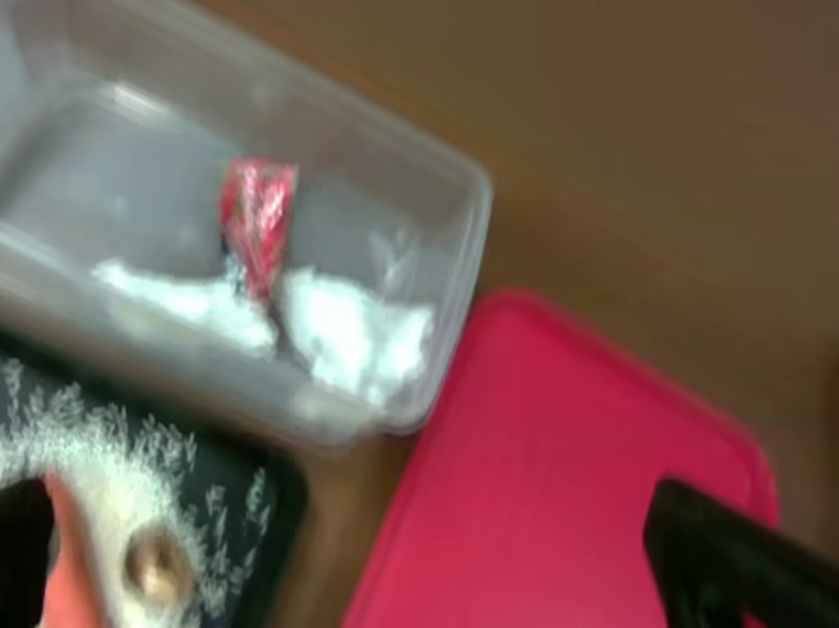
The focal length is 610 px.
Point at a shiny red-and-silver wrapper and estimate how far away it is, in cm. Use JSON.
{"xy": [256, 216], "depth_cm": 42.9}
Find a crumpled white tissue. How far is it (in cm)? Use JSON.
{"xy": [346, 328], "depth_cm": 38.3}
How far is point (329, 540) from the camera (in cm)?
37.5
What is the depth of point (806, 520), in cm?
50.9
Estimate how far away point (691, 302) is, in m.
0.568
